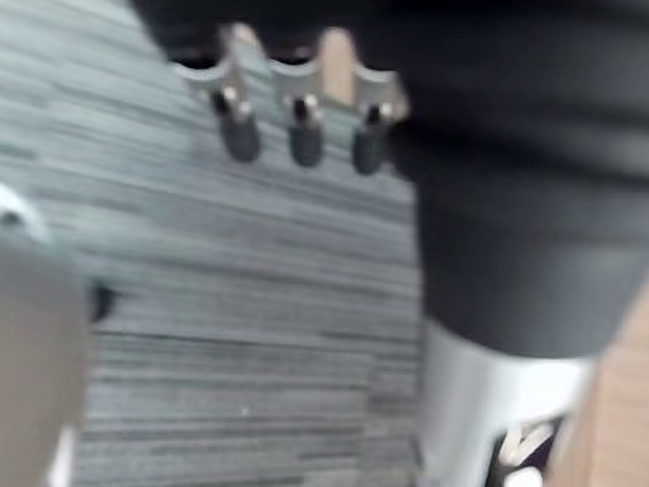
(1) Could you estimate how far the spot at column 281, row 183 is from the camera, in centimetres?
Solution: approx. 61.7 centimetres
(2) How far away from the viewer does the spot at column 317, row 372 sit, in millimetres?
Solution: approx. 613 millimetres
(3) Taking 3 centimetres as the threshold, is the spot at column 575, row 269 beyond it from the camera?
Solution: yes
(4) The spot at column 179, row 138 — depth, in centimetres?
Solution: approx. 57.1 centimetres
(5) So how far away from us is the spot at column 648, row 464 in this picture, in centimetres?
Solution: approx. 62.3 centimetres
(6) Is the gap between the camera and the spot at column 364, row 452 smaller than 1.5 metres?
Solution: yes
